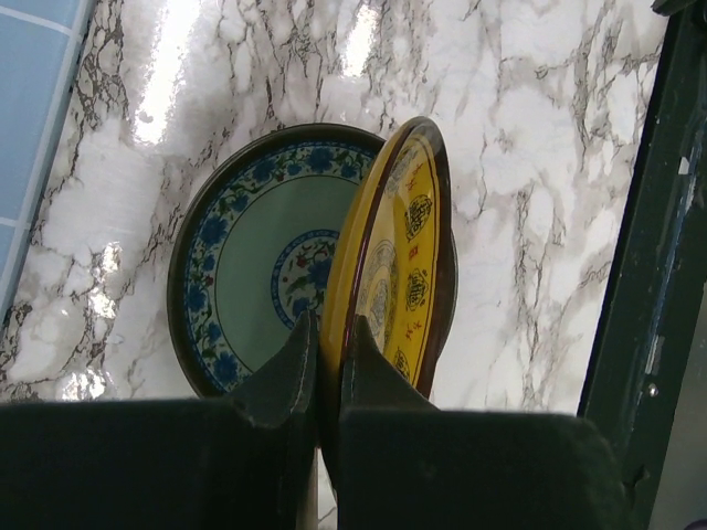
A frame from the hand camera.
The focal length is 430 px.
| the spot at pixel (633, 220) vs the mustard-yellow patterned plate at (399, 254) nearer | mustard-yellow patterned plate at (399, 254) |
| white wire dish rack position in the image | Not found. |
